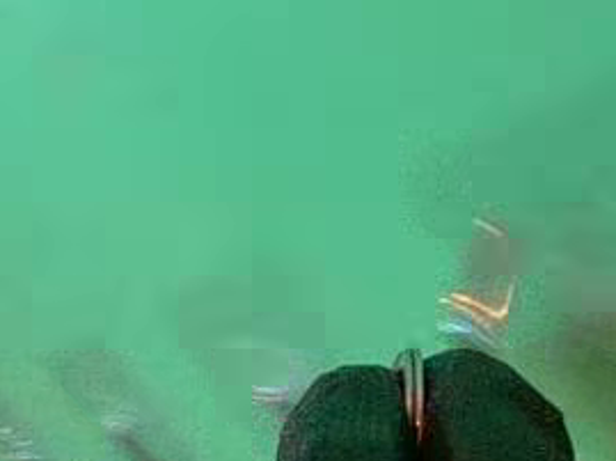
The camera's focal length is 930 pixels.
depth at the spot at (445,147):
11.4 cm.
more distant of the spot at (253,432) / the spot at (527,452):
The spot at (253,432).
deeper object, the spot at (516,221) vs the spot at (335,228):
The spot at (335,228).
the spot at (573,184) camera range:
10.4 cm.
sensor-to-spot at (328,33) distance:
11.6 cm.
